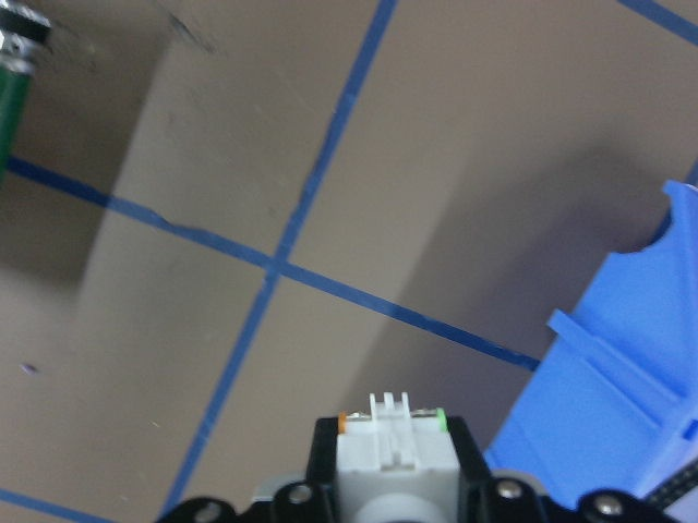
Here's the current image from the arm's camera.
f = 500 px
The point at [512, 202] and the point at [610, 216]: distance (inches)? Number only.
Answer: 2.8
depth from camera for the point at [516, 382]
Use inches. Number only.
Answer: 14.7
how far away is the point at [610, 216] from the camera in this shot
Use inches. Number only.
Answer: 13.5
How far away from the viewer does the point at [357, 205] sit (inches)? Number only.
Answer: 12.9
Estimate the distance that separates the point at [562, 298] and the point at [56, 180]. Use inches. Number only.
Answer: 13.4
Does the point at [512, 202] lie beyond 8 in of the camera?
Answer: Yes.
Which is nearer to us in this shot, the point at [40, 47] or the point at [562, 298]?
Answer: point at [40, 47]
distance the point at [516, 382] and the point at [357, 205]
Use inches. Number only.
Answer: 7.0
